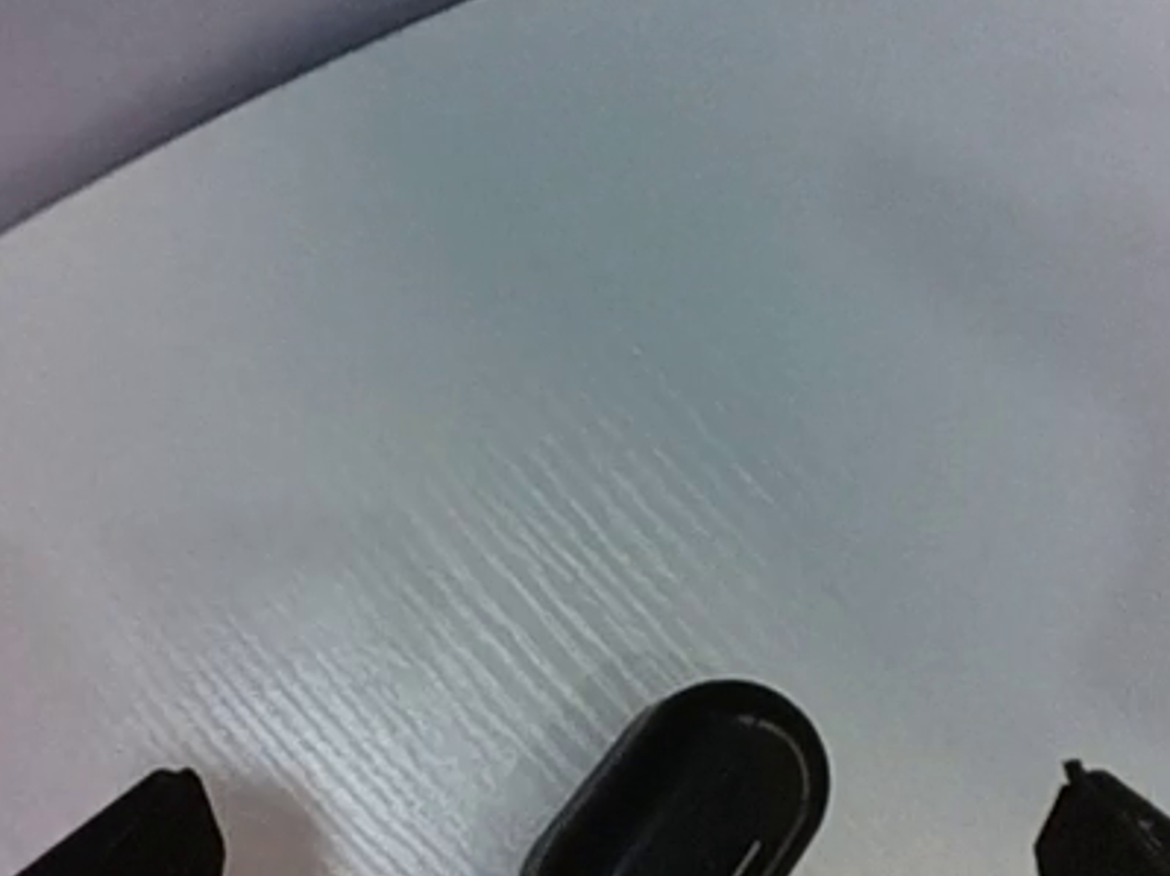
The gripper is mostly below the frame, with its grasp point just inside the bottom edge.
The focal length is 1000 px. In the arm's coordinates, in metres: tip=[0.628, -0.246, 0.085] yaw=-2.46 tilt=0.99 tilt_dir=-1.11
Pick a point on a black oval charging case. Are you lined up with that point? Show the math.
Black oval charging case: at (664, 862)
Going straight down, the gripper lands at: (474, 844)
Error right in the image ~ 0.029 m
Error up in the image ~ -0.003 m
Image right, in the arm's axes = (cos(yaw), sin(yaw)) = (cos(-2.46), sin(-2.46)) = (-0.777, -0.630)
Image up, in the arm's axes = (-sin(yaw), cos(yaw)) = (0.630, -0.777)
Move = error right * image right + error up * image up = 0.029 * (-0.777, -0.630) + (-0.003) * (0.630, -0.777) = (-0.024, -0.016) m
Target = tip + move = (0.628, -0.246) + (-0.024, -0.016) = (0.604, -0.262) m
Length of the move = sqrt((-0.024)**2 + (-0.016)**2) = 0.029 m
Lined up (within 0.02 m)? 0.029 >= 0.02, so no
